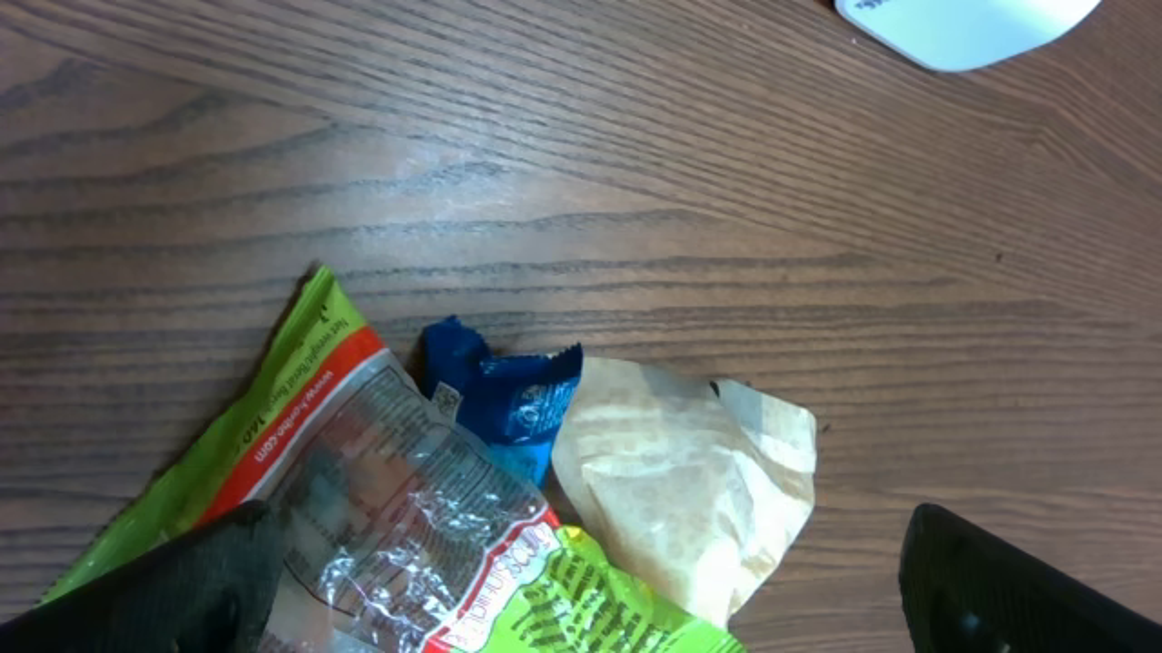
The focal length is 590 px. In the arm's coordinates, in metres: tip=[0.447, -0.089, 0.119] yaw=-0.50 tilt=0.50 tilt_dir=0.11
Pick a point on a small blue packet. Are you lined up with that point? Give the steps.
Small blue packet: at (502, 392)
Where the gripper would land: (446, 381)
Gap right in the image ≈ 0.013 m
Gap up in the image ≈ -0.002 m
Image right, in the arm's axes = (cos(yaw), sin(yaw)) = (cos(-0.50), sin(-0.50)) = (0.878, -0.479)
Image up, in the arm's axes = (-sin(yaw), cos(yaw)) = (0.479, 0.878)
Move = gap right × image right + gap up × image up = 0.013 × (0.878, -0.479) + (-0.002) × (0.479, 0.878) = (0.010, -0.008) m
Goal = tip + move = (0.447, -0.089) + (0.010, -0.008) = (0.457, -0.097) m
Length of the move = √(0.010² + (-0.008)²) = 0.013 m
Lined up (within 0.02 m)? 0.013 < 0.02, so yes
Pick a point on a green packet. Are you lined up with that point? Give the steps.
Green packet: at (438, 565)
Where the gripper would land: (446, 381)
Gap right in the image ≈ -0.011 m
Gap up in the image ≈ -0.043 m
Image right, in the arm's axes = (cos(yaw), sin(yaw)) = (cos(-0.50), sin(-0.50)) = (0.878, -0.479)
Image up, in the arm's axes = (-sin(yaw), cos(yaw)) = (0.479, 0.878)
Move = gap right × image right + gap up × image up = -0.011 × (0.878, -0.479) + (-0.043) × (0.479, 0.878) = (-0.030, -0.032) m
Goal = tip + move = (0.447, -0.089) + (-0.030, -0.032) = (0.417, -0.121) m
Length of the move = √((-0.030)² + (-0.032)²) = 0.044 m
Lined up (within 0.02 m)? 0.044 ≥ 0.02, so no
